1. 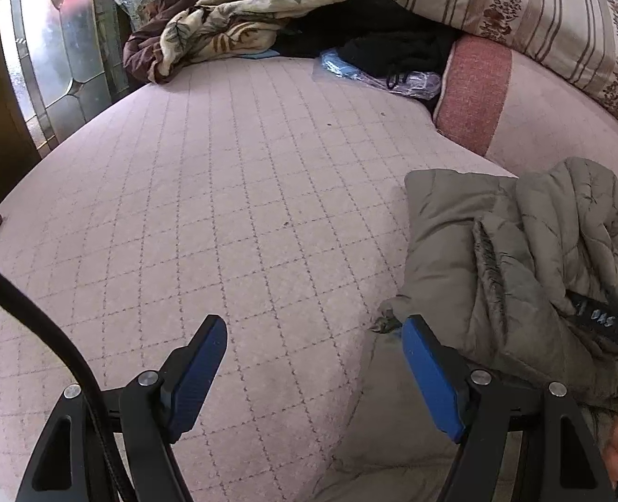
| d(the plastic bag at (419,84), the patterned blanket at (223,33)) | 395mm. |
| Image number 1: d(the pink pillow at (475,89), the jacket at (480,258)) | 381mm. |
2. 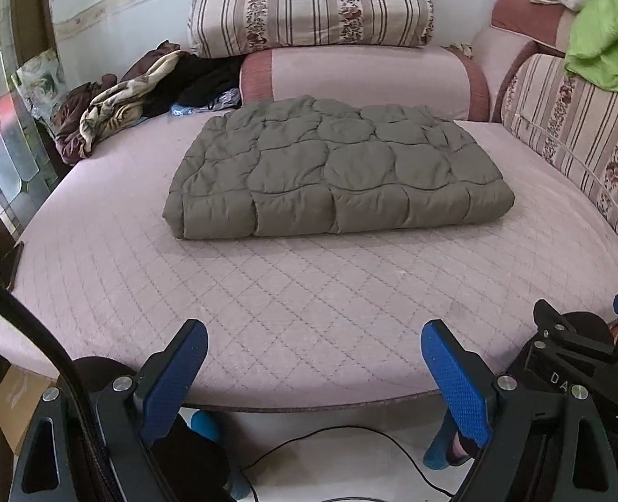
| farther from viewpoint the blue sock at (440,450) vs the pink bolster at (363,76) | The pink bolster. |
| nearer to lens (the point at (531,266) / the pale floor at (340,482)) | The point at (531,266). |
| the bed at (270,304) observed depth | 322mm. |
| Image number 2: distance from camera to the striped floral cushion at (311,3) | 604mm. |
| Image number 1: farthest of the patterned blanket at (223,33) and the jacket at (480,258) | The patterned blanket. |
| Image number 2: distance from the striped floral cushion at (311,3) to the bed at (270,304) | 827mm. |
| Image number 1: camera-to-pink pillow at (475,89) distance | 375mm. |
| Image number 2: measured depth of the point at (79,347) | 268mm. |
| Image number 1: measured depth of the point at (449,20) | 366mm. |
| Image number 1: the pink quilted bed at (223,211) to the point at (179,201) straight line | 49mm. |
